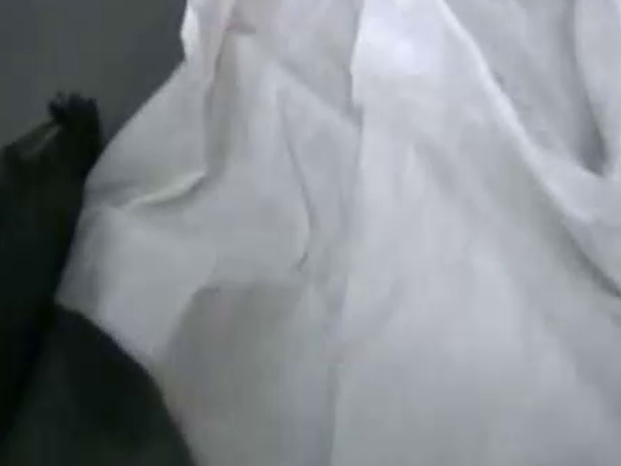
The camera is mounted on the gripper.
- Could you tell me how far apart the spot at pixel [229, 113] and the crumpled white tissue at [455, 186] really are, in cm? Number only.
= 3.8
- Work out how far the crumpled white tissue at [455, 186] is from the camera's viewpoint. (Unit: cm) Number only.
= 10.4
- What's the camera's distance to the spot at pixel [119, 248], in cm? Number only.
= 10.6
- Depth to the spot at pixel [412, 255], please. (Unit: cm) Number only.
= 10.1
